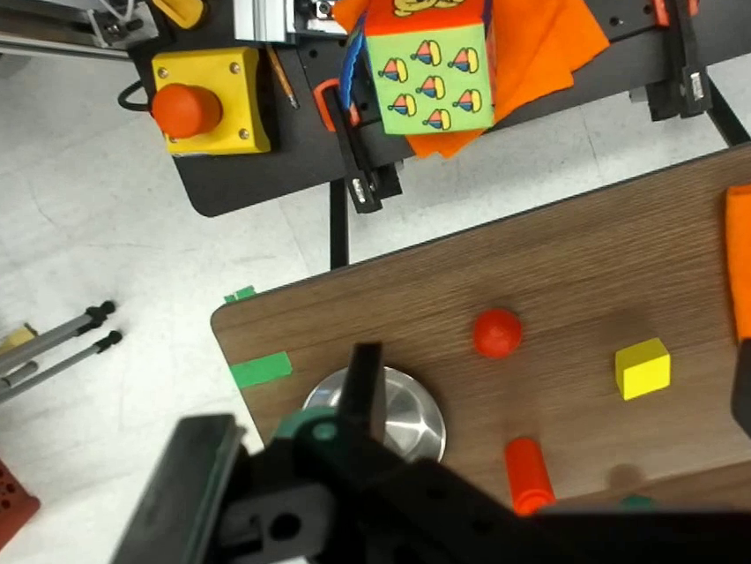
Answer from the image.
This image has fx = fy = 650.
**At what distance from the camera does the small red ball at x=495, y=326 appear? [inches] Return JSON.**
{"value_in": 22.0}

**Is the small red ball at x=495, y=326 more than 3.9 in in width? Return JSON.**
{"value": false}

